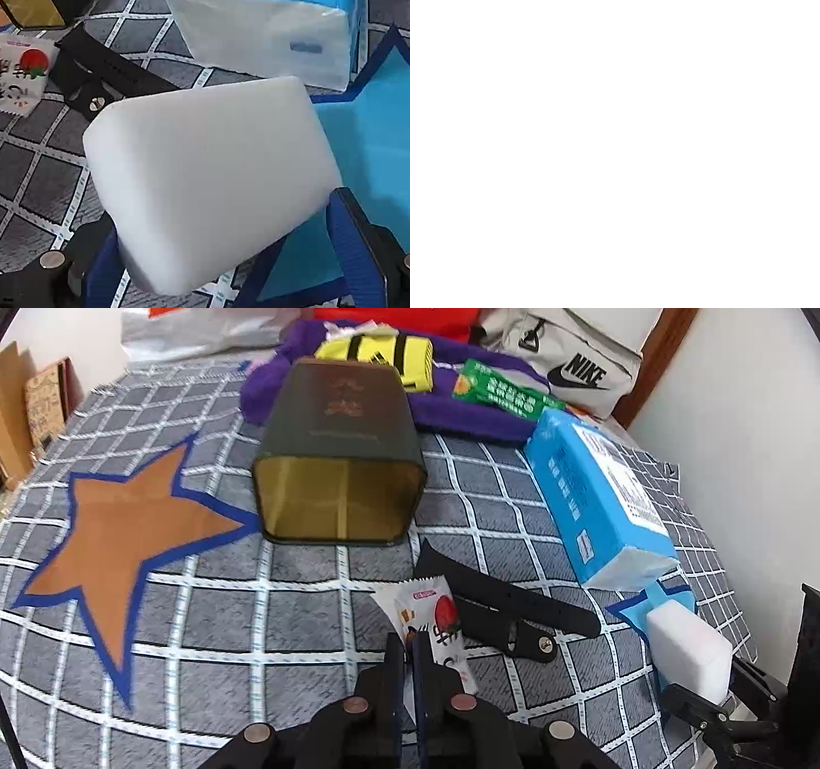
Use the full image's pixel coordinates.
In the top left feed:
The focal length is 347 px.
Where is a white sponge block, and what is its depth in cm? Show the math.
Position in the image: (211, 172)
Edges: (180, 90), (250, 258)
Size in pixels = sqrt((250 - 180)**2 + (258 - 90)**2) = 182 px
Physical size ~ 5.5 cm
Depth = focal length * physical size / size in pixels = 347 * 5.5 / 182 = 10.5 cm
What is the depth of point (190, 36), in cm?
18.1
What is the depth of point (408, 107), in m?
0.156
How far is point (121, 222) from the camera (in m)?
0.089
